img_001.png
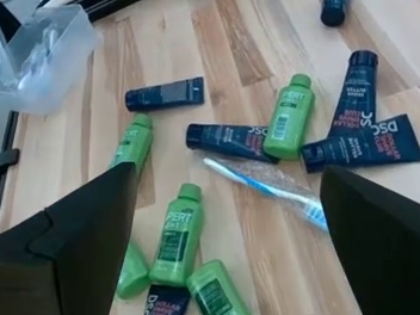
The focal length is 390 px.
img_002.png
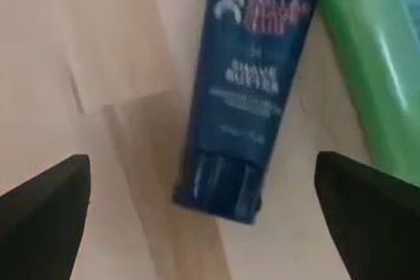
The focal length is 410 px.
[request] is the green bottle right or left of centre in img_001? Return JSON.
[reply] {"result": "right"}
